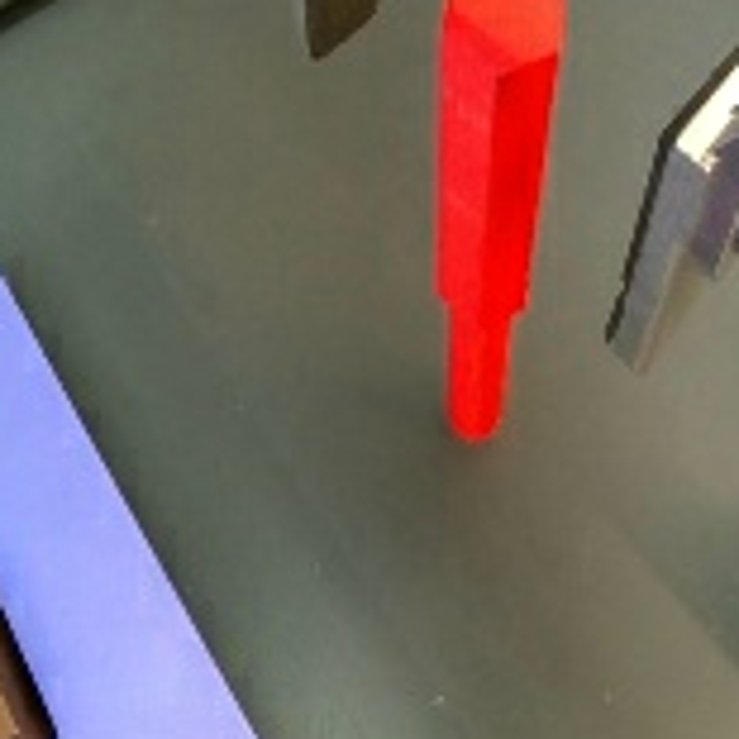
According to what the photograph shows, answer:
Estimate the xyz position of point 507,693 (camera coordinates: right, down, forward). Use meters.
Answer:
(0.032, 0.056, 0.175)

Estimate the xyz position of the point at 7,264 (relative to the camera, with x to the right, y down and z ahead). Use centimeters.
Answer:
(-11.0, -2.4, 23.4)

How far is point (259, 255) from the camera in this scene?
231 mm

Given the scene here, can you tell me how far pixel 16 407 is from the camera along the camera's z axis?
0.150 meters

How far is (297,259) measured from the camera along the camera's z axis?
22.9 cm

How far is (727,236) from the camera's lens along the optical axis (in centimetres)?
10.7

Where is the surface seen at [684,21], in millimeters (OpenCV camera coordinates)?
(118, -98, 265)

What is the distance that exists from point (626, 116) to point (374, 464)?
12.9 centimetres

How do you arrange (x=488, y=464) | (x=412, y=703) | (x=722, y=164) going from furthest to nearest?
1. (x=488, y=464)
2. (x=412, y=703)
3. (x=722, y=164)

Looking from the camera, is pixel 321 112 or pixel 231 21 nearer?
pixel 321 112

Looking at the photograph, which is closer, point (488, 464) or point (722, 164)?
point (722, 164)

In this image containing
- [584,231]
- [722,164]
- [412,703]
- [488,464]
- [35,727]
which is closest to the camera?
[722,164]

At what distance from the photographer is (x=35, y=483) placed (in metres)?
0.143

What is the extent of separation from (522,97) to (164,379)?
0.130 meters

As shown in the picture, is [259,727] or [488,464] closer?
[259,727]

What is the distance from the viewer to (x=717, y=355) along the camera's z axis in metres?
0.207

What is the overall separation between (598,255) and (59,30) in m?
0.204

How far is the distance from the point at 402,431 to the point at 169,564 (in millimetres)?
64

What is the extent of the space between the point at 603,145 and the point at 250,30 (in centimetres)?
13.2

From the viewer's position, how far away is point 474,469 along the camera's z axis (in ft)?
0.648

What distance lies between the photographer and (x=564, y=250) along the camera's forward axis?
0.225 m

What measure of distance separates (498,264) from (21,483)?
0.310ft

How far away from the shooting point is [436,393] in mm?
208
